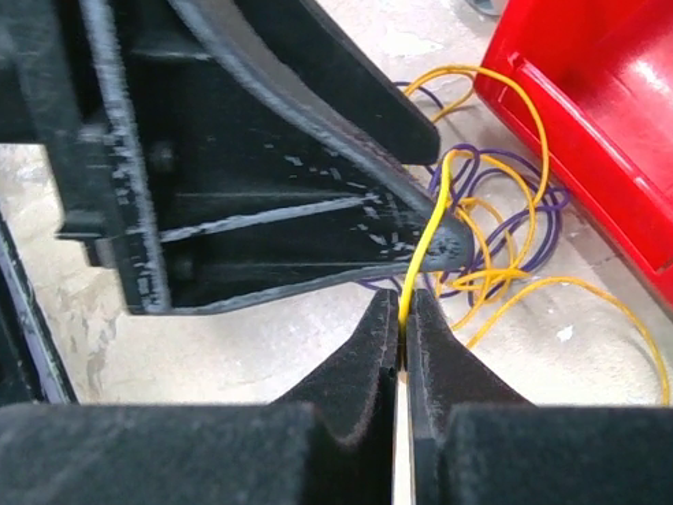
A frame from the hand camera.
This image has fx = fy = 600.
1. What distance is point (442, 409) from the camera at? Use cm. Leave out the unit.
7.3
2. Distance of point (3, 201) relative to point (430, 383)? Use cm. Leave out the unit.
36.7
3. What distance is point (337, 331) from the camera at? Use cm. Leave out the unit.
28.0
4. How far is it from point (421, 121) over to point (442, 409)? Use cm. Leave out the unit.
14.8
